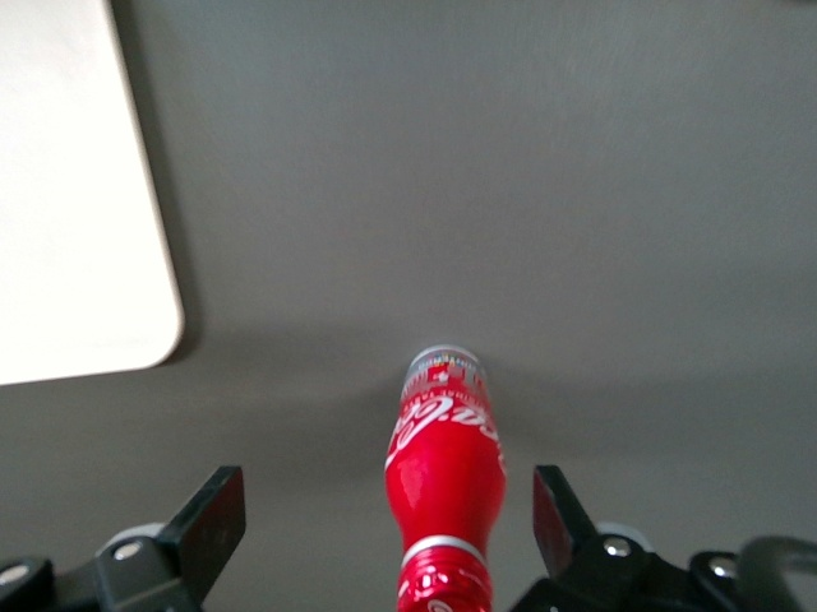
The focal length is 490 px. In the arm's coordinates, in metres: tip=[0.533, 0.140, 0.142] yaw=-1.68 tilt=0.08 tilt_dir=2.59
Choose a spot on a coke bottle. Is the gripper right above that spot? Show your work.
Coke bottle: at (443, 490)
Where the gripper would land: (407, 346)
Error right in the image ≈ 0.020 m
Error up in the image ≈ -0.013 m
Image right, in the arm's axes = (cos(yaw), sin(yaw)) = (cos(-1.68), sin(-1.68)) = (-0.109, -0.994)
Image up, in the arm's axes = (-sin(yaw), cos(yaw)) = (0.994, -0.109)
Move = error right · image right + error up · image up = 0.020 · (-0.109, -0.994) + (-0.013) · (0.994, -0.109) = (-0.015, -0.018) m
New position = tip + move = (0.533, 0.140) + (-0.015, -0.018) = (0.518, 0.122) m
Distance to move = √((-0.015)² + (-0.018)²) = 0.023 m
Lined up (within 0.02 m)? 0.023 ≥ 0.02, so no
